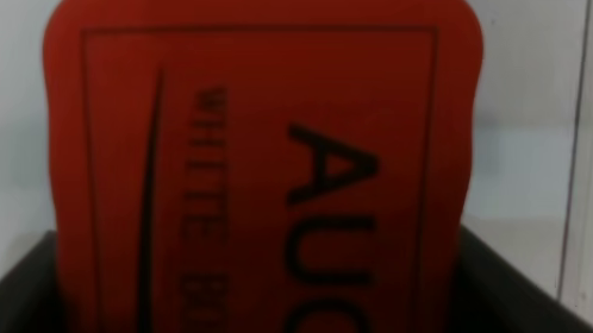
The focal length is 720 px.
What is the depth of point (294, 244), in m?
0.094
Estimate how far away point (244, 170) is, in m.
0.092
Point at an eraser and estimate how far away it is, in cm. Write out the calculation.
Position in the image: (261, 162)
Edges: (49, 157), (470, 157)
Span in the image = 470 - 49 = 421 px
True span ≈ 5.3 cm
Distance from the camera = focal length × true span / span in the image = 720 × 5.3 / 421 = 9.1 cm
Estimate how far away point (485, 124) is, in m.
0.152
